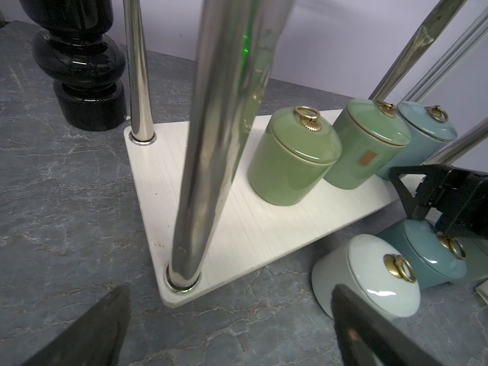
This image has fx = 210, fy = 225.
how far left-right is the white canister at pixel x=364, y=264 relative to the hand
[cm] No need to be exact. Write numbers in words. thirteen centimetres right
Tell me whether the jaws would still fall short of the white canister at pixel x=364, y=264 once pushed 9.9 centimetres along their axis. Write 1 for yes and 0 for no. 0
